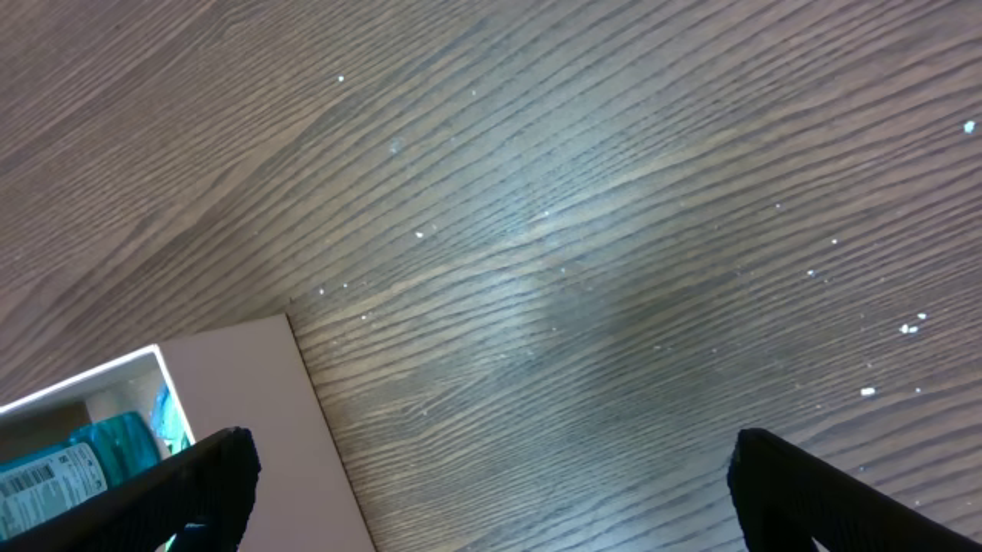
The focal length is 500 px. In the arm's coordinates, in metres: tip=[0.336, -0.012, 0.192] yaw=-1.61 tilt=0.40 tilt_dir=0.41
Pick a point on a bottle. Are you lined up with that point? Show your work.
Bottle: pixel (59, 476)
Spot straight below the gripper: (551, 310)
Gap right in the image ≈ -0.286 m
Gap up in the image ≈ -0.099 m
Image right, in the arm's axes = (cos(yaw), sin(yaw)) = (cos(-1.61), sin(-1.61)) = (-0.039, -0.999)
Image up, in the arm's axes = (-sin(yaw), cos(yaw)) = (0.999, -0.039)
Move = gap right * image right + gap up * image up = -0.286 * (-0.039, -0.999) + (-0.099) * (0.999, -0.039) = (-0.088, 0.290) m
Goal = tip + move = (0.336, -0.012) + (-0.088, 0.290) = (0.248, 0.278) m
Distance to move = sqrt((-0.088)^2 + 0.290^2) = 0.303 m
Lined up (within 0.02 m)? 0.303 >= 0.02, so no
